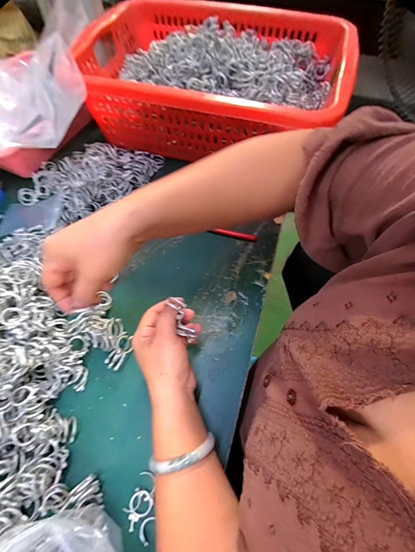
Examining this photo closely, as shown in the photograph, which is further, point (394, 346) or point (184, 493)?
point (184, 493)

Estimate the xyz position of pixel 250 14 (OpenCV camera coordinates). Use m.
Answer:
(0.076, -0.469, 0.485)

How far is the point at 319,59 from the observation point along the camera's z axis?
492mm

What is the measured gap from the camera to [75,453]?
311 mm

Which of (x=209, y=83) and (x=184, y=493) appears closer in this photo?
(x=184, y=493)

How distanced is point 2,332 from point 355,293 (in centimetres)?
38.8

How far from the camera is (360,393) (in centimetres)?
19.0

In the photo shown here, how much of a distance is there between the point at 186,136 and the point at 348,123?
0.30m

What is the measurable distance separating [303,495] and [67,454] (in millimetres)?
264

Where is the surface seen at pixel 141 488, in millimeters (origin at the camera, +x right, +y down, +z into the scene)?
(-72, 231, 297)

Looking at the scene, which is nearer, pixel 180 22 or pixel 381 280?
pixel 381 280

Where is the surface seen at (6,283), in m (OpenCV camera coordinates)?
(-0.250, 0.009, 0.337)

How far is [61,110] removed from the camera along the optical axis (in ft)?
1.29

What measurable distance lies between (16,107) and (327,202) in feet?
2.01

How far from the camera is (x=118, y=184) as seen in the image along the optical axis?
0.47 meters

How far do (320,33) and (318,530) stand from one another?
0.66m

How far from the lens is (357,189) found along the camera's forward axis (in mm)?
226

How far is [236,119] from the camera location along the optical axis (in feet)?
1.30

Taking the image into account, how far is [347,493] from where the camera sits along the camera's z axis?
163 millimetres

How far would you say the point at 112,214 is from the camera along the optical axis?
23.1cm

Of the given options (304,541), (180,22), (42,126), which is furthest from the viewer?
(180,22)

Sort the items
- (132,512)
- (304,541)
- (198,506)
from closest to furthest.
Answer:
(304,541)
(198,506)
(132,512)
